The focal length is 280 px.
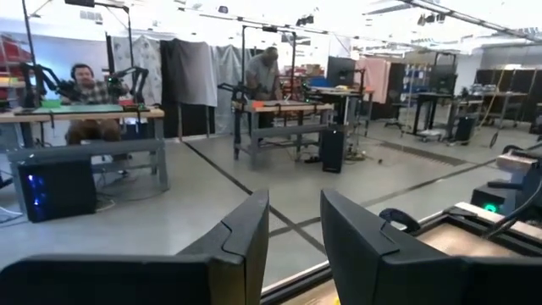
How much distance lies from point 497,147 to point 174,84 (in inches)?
227.83

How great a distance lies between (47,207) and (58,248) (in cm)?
56.3

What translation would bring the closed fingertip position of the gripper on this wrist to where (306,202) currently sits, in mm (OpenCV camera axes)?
(336, 481, 2744)

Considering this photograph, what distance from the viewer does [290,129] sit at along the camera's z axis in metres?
3.814

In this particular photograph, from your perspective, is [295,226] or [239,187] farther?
[239,187]

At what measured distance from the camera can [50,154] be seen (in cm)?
232.6

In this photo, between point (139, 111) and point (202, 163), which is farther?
point (202, 163)

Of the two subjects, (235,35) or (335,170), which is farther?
(235,35)

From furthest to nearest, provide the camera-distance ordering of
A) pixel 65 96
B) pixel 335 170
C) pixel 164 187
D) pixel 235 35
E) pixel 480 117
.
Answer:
1. pixel 480 117
2. pixel 235 35
3. pixel 335 170
4. pixel 164 187
5. pixel 65 96

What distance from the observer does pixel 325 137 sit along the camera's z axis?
3812 mm

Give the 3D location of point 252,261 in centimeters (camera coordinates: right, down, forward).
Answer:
(-0.5, 2.6, 6.6)

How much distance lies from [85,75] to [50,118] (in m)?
0.723

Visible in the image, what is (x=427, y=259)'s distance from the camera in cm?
5.1

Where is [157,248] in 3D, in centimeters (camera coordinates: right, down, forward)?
(-85.9, 70.2, 204.0)

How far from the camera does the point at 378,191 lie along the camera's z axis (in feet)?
10.348

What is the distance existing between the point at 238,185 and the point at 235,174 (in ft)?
1.159

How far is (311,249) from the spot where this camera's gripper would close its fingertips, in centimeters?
211.3

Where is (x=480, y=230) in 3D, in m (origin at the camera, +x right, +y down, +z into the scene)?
(0.507, 0.184, 0.662)

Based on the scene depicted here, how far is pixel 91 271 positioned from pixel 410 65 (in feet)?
20.127

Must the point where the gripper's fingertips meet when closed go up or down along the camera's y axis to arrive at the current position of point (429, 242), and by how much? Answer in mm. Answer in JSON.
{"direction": "down", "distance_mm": 184}

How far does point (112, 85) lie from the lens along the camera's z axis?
269.7 cm

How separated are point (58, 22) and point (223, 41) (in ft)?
7.394

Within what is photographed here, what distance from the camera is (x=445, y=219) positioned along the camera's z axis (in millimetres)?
715

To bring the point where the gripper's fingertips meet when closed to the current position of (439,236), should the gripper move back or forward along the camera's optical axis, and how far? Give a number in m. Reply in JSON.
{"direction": "forward", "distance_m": 0.542}

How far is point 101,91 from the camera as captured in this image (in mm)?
2709

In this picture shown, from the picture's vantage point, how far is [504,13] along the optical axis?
15.711 feet

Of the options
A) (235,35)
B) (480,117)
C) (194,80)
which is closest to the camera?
(194,80)
